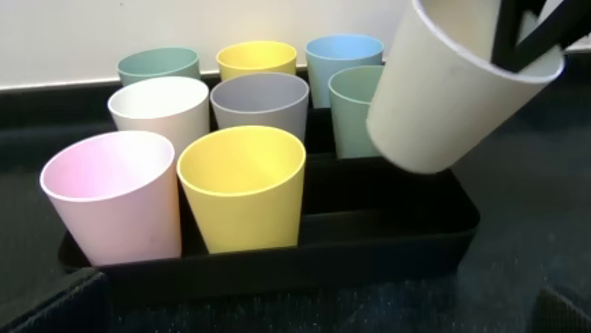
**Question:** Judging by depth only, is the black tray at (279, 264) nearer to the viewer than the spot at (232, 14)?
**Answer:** Yep.

